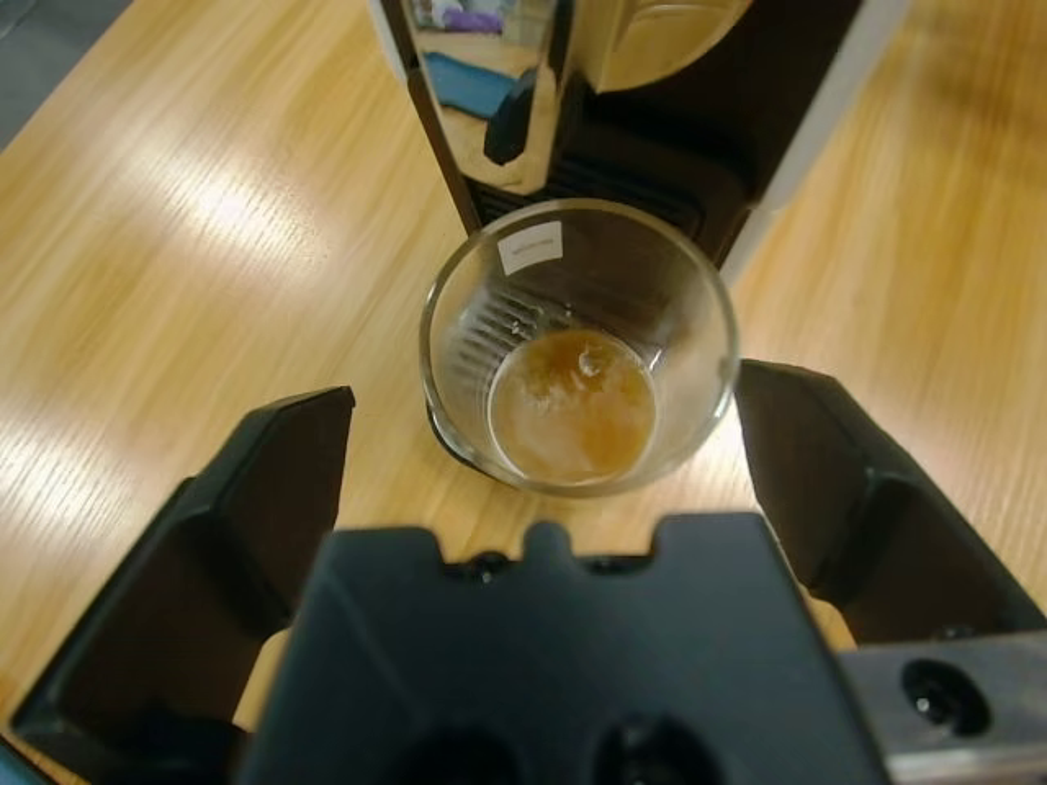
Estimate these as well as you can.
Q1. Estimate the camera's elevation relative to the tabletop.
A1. The camera is at 209 millimeters.

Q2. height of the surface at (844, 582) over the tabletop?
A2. Its height is 119 millimeters.

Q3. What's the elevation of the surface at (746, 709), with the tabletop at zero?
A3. It's 162 millimeters up.

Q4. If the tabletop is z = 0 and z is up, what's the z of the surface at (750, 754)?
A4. Its height is 164 millimeters.

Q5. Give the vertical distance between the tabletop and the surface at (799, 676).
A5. Its height is 160 millimeters.

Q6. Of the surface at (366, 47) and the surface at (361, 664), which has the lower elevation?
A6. The surface at (366, 47) is lower.

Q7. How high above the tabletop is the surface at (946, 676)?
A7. Its height is 154 millimeters.

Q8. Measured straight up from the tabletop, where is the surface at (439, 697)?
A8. Its height is 162 millimeters.

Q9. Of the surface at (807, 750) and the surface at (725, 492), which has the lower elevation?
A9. It's the surface at (725, 492).

